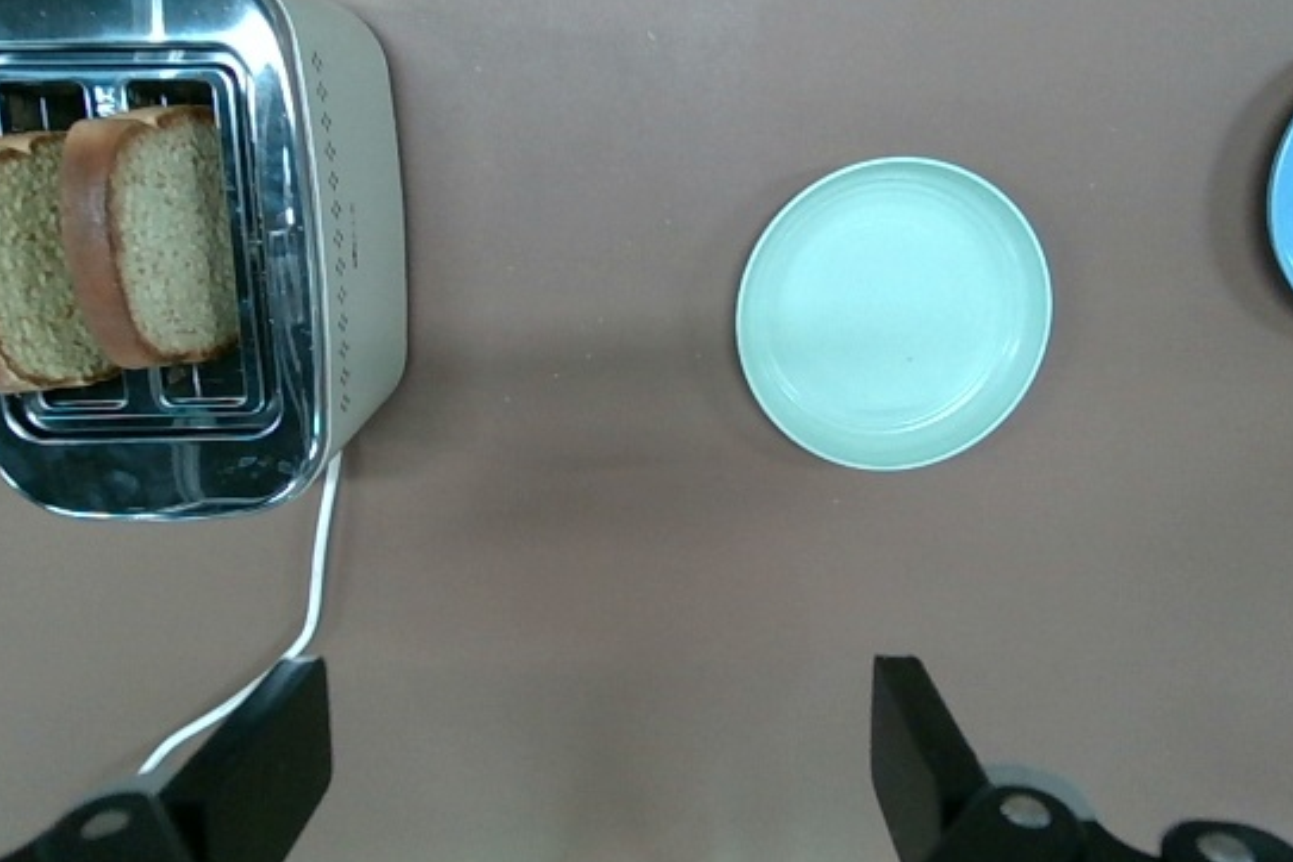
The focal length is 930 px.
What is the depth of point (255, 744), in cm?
12.3
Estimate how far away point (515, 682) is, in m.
0.640
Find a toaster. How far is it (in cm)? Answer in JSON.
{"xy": [96, 20], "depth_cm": 36.4}
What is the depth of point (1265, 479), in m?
0.630
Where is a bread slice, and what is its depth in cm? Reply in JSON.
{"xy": [144, 184], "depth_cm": 35.9}
